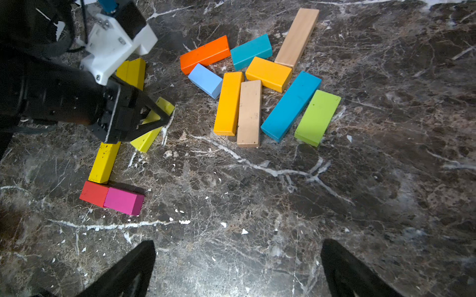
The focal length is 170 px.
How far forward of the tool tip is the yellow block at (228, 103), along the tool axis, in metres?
about 0.184 m
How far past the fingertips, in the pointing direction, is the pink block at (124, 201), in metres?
about 0.132 m
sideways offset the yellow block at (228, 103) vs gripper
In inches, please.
0.5 in to the left
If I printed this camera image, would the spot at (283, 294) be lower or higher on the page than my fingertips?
lower
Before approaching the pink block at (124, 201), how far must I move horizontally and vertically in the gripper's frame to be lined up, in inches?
6.7 in to the left, 3.4 in down
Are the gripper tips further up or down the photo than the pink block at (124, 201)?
down
